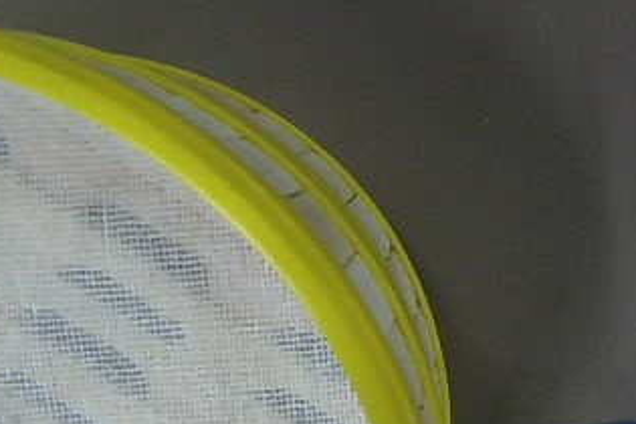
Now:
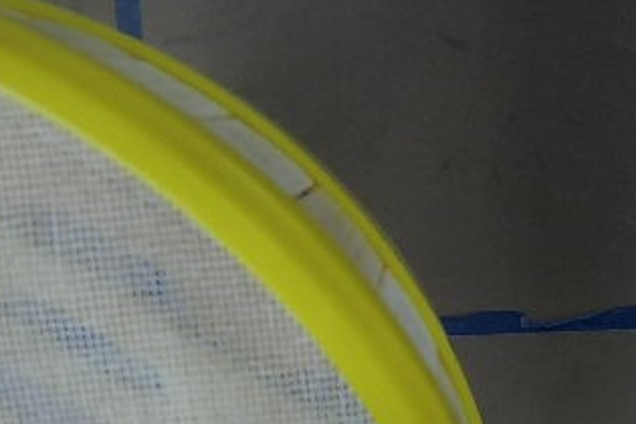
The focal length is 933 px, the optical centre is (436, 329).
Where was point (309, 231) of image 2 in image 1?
moved
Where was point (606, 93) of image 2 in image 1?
out of view
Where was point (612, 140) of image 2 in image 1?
out of view
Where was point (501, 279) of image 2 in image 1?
out of view
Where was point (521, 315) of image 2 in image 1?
out of view
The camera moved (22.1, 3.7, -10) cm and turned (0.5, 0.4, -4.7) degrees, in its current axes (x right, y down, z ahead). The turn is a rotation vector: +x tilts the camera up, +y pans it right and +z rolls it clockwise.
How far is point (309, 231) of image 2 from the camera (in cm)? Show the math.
Same point in image 1: it moved, so can't triangulate
Estimated depth: about 12.1 cm
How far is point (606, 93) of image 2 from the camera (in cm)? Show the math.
Same point in image 1: out of view, so can't triangulate
Estimated depth: about 37.6 cm
